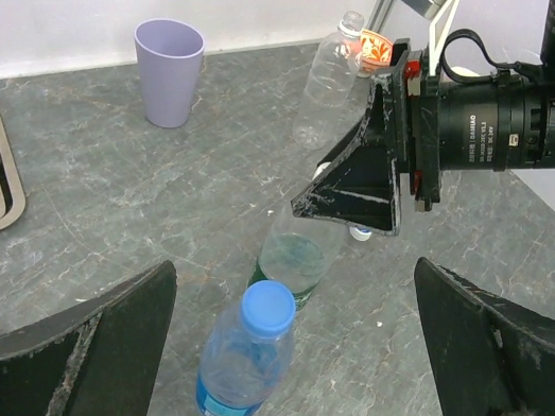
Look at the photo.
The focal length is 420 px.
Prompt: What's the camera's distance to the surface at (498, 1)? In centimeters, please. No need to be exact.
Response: 76 cm

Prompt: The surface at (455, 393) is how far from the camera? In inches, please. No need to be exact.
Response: 4 in

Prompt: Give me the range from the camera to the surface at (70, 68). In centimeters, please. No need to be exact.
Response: 66 cm

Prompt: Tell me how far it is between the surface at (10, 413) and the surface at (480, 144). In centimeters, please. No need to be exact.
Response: 24 cm

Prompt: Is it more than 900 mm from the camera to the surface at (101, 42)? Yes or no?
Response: no

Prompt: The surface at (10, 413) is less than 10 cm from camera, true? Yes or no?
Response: yes

